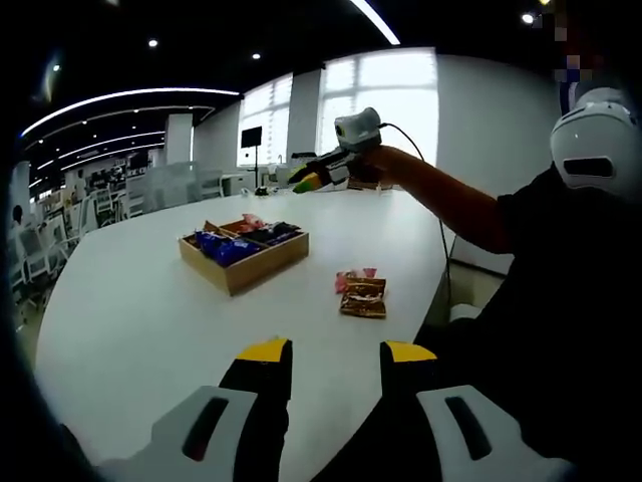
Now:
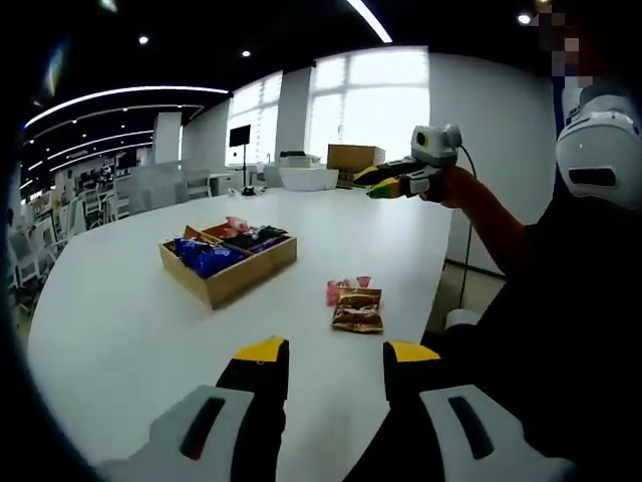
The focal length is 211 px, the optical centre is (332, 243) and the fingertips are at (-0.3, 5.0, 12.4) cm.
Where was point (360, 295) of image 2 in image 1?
[366, 284]
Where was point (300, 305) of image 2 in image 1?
[311, 293]
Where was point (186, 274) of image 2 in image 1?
[205, 265]
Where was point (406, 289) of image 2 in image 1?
[409, 281]
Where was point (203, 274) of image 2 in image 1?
[223, 264]
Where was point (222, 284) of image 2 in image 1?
[240, 273]
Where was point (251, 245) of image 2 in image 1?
[267, 239]
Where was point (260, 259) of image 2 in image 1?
[275, 251]
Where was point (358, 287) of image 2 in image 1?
[364, 277]
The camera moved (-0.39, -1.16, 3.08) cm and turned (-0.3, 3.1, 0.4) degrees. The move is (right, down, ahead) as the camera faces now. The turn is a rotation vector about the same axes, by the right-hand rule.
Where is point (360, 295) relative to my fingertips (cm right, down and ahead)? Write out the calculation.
Same point in image 1: (366, 284)
Lens distortion: small
Corrected for the turn = (366, 284) rotated by (0.3, -3.1, -0.4) degrees = (355, 282)
Shift in y = 282 - 295 = -13 px
Pixels from centre = 282 - 243 = 39 px
Depth = (focal length * move down - pixels from centre * move ahead) / shift = (211 * (-1.16) - 39 * 3.08) / (-13) = (-244.76 - 120.12) / (-13) = -364.88 / (-13) = 28.1 cm
Right of the camera ≈ 3.9 cm
Down from the camera ≈ 7.0 cm
Offset = (right, down, depth) - fingertips = (3.9, 7.0, 28.1) - (-0.3, 5.0, 12.4) = (4.2, 2.0, 15.7) cm
Between the fingers? no
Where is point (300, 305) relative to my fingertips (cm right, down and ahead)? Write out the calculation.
Same point in image 1: (311, 293)
Lens distortion: too large to triangulate
Estimated depth ≈ 27.7 cm
Right of the camera ≈ -4.4 cm
Down from the camera ≈ 8.4 cm
Offset = (right, down, depth) - fingertips = (-4.4, 8.4, 27.7) - (-0.3, 5.0, 12.4) = (-4.1, 3.4, 15.3) cm
Between the fingers? no
